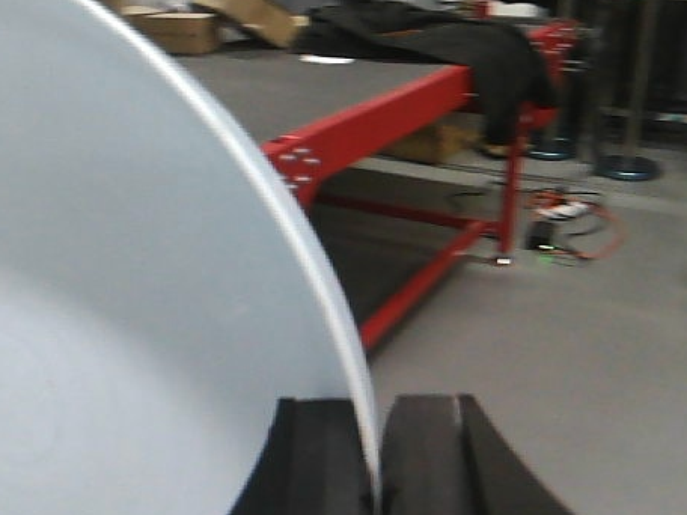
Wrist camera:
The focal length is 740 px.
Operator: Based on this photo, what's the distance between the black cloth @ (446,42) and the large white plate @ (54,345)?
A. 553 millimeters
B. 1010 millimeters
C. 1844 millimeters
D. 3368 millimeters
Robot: C
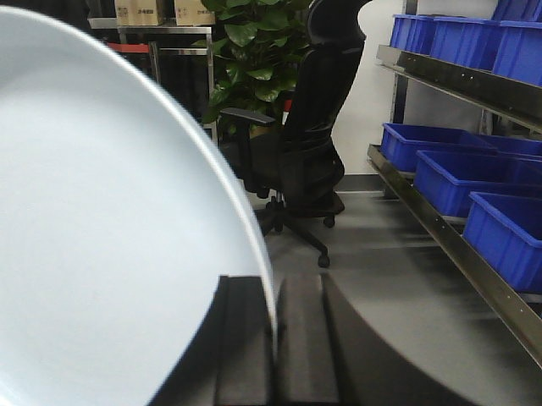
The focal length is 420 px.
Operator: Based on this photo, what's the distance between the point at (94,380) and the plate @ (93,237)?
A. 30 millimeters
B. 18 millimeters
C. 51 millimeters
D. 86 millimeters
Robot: C
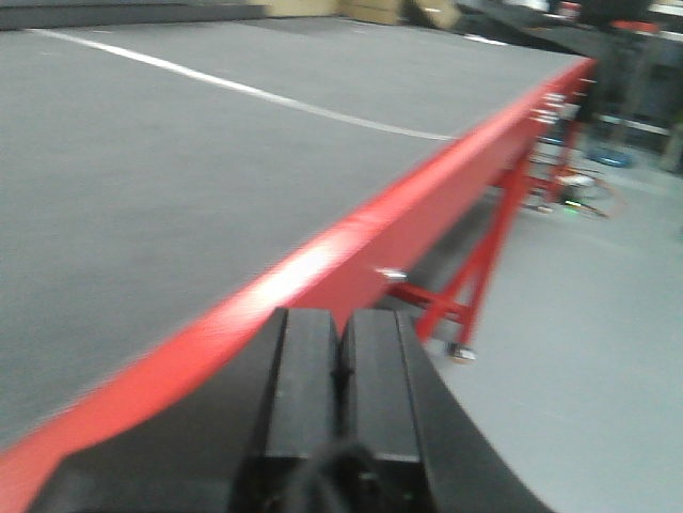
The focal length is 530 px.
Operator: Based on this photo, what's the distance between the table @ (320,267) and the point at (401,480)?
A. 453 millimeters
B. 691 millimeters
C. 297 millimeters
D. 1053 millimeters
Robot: C
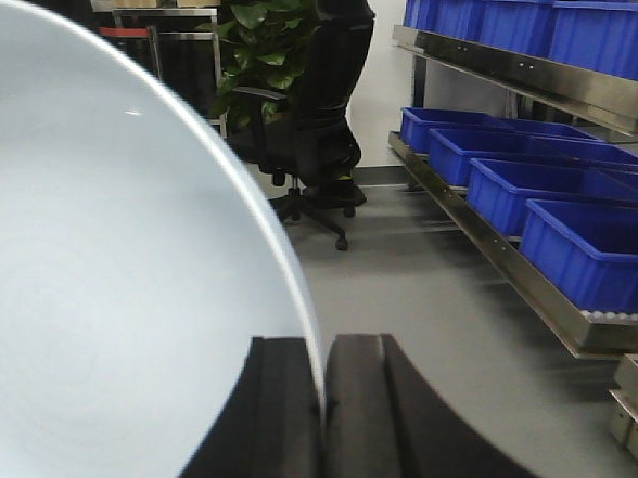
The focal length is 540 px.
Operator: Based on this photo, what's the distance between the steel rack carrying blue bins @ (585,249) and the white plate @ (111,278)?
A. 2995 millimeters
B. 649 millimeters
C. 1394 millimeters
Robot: C
